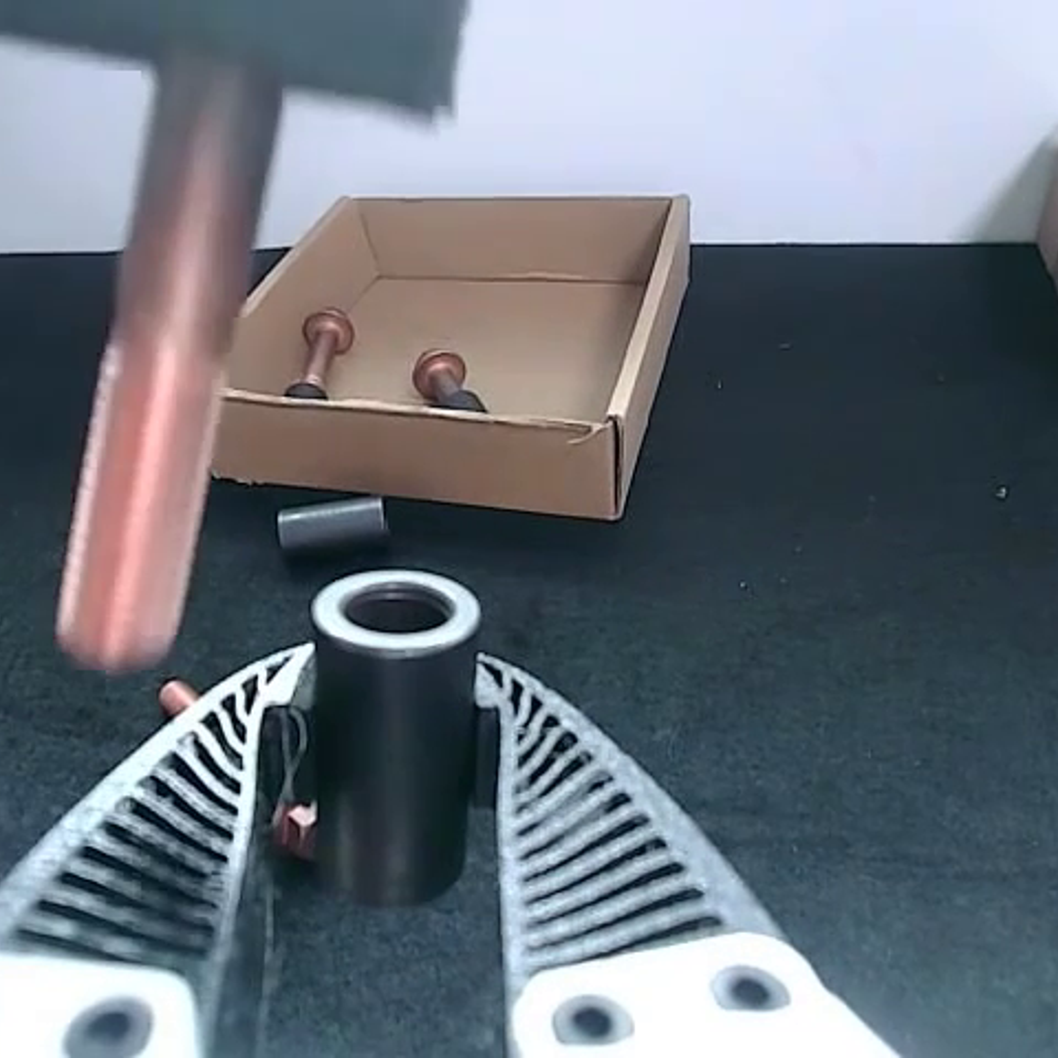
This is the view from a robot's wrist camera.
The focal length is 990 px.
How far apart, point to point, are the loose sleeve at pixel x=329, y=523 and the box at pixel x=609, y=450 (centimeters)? Close to 9.2 cm.
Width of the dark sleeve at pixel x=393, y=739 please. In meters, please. roughly 0.020 m
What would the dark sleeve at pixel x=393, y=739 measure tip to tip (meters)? That's around 0.041 m.
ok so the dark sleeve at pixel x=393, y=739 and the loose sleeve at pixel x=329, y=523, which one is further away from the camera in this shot Farther: the loose sleeve
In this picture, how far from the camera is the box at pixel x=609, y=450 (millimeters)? It's 302 mm away.
